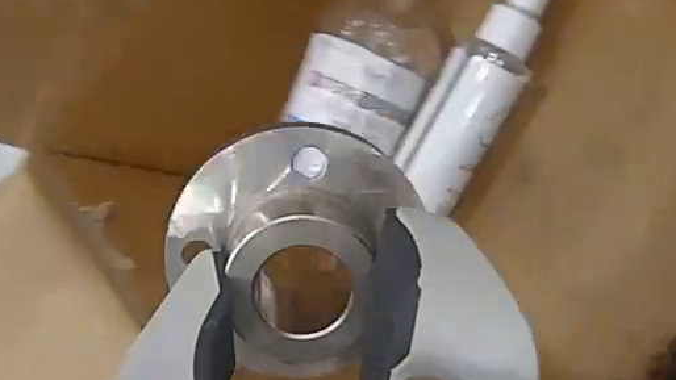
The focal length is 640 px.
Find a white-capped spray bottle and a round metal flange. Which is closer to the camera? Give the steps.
White-capped spray bottle: pixel (484, 75), depth: about 29.3 cm
Round metal flange: pixel (338, 176), depth: about 13.0 cm
Comparison: 13.0 < 29.3
Closer: round metal flange
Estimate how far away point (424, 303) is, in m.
0.097
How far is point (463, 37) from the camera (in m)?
0.334
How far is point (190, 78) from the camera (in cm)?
36.8
